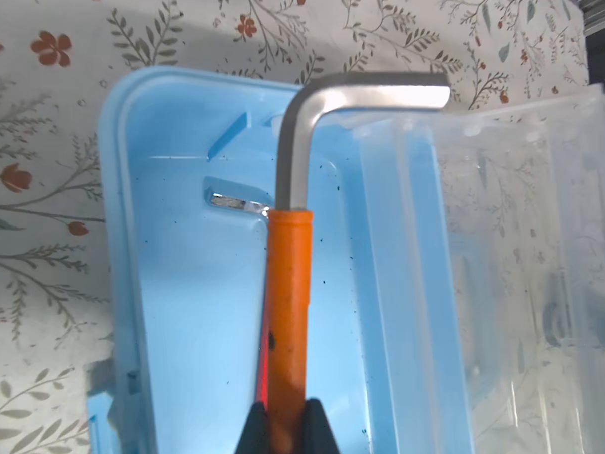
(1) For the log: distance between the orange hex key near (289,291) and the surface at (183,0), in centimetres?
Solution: 18.5
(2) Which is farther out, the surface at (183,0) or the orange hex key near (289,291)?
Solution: surface at (183,0)
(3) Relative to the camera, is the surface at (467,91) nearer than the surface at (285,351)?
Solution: No
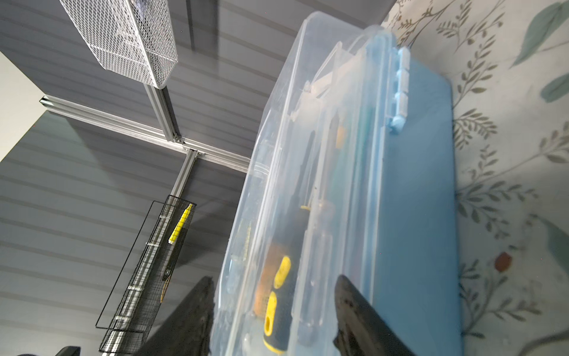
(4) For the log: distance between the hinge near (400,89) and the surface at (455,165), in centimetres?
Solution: 6.6
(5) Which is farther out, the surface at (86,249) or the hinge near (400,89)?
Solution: surface at (86,249)
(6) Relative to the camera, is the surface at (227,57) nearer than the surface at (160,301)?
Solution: Yes
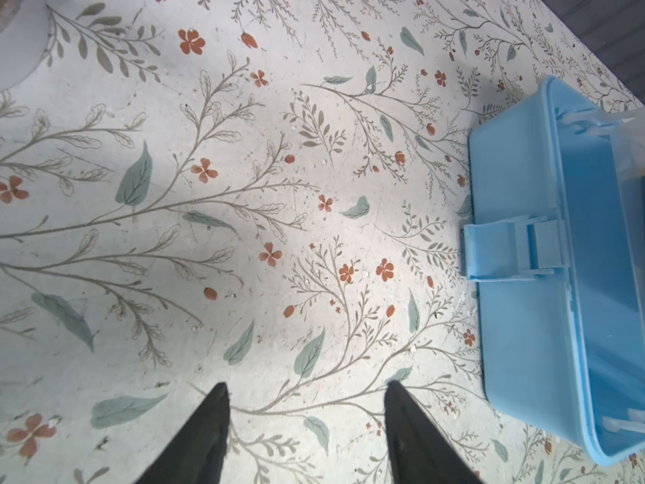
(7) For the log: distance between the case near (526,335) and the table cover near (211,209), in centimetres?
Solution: 24.6
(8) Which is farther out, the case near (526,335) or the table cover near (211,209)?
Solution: case
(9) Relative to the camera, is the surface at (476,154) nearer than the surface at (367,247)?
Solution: No
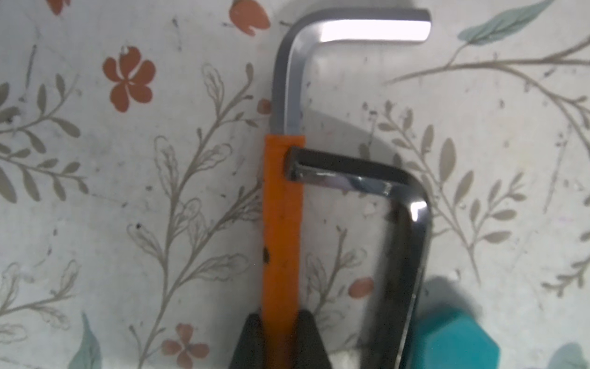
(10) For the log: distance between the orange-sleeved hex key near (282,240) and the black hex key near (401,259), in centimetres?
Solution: 3.6
